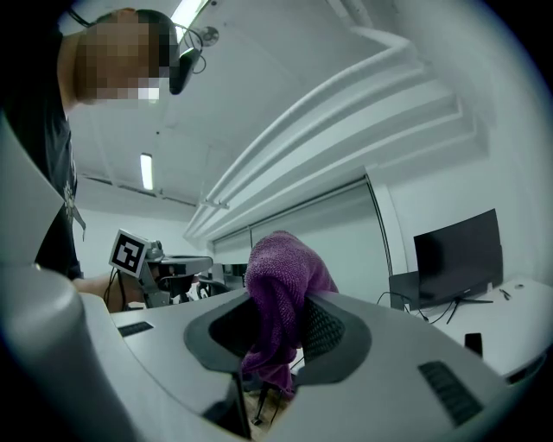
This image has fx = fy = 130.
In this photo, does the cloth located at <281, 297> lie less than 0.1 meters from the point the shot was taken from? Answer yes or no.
Yes.

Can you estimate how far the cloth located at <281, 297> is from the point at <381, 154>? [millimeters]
About 1170 millimeters.

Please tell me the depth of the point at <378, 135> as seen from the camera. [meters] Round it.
About 0.77 meters.

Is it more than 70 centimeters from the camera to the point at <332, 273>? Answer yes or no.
Yes.

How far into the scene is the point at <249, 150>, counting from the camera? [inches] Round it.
About 36 inches.

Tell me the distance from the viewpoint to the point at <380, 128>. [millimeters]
About 720 millimeters.

